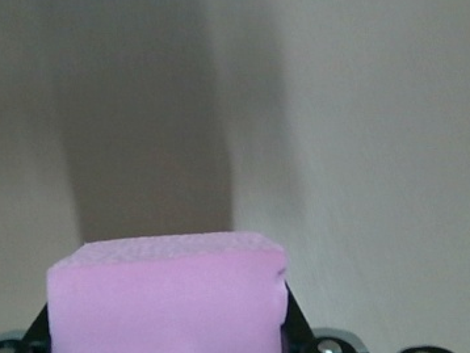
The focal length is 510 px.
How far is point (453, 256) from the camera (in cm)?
22.3
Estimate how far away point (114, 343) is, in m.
0.119
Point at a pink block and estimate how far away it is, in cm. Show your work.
Position in the image: (163, 322)
Opposite edges: (50, 329), (278, 329)
Size in the image = 278 − 50 = 228 px
Physical size ≈ 5.6 cm
Depth = focal length × physical size ÷ size in the image = 510 × 5.6 ÷ 228 = 12.5 cm
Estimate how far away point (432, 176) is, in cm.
22.1
